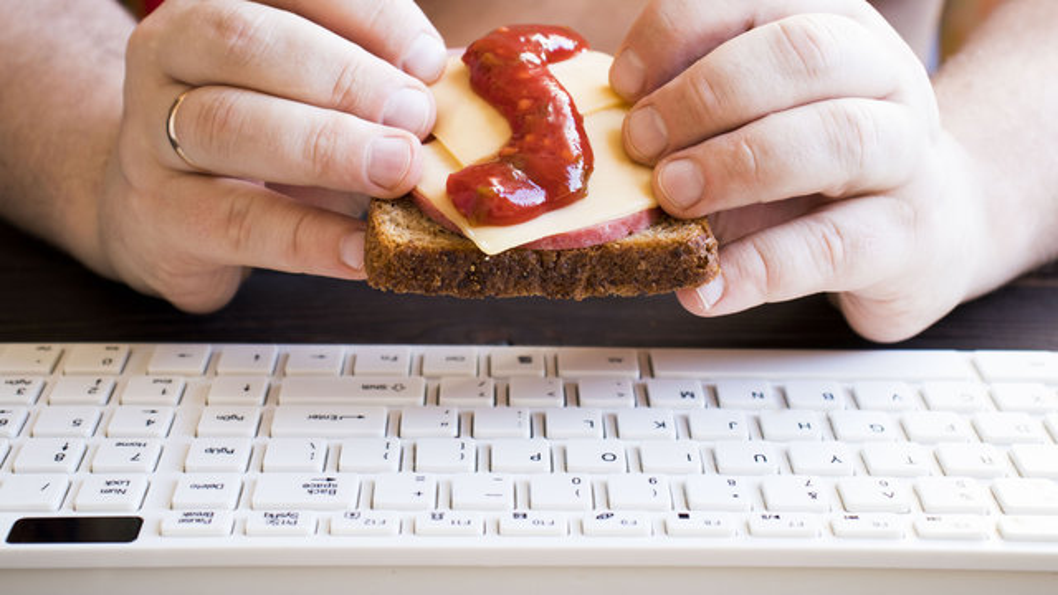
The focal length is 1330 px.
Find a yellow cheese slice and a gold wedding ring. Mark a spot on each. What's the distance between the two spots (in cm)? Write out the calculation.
Yellow cheese slice: pixel (586, 212), depth ≈ 37.0 cm
Gold wedding ring: pixel (174, 129), depth ≈ 39.5 cm
Offset in the image plane ≈ 12.4 cm
Depth offset = 39.5 - 37.0 = 2.5 cm
Total distance = sqrt(offset in the image plane^2 + depth offset^2) = sqrt(12.4^2 + 2.5^2) = 12.6 cm
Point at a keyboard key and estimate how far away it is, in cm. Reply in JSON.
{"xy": [352, 390], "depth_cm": 38.3}
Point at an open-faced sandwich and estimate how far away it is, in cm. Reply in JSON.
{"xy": [531, 187], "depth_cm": 36.4}
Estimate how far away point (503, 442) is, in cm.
36.2
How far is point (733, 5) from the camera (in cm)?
39.0
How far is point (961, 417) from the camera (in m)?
0.376
